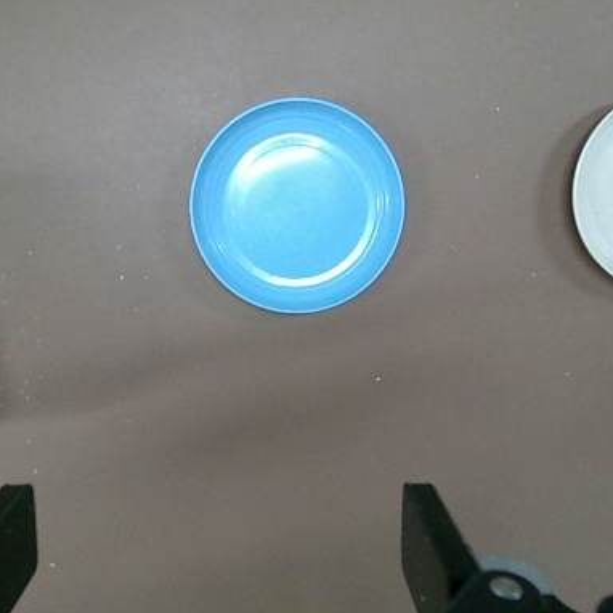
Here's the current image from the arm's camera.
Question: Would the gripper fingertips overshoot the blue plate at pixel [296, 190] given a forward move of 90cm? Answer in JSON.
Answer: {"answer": true}

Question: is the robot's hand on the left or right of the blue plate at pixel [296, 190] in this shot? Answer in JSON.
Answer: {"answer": "left"}

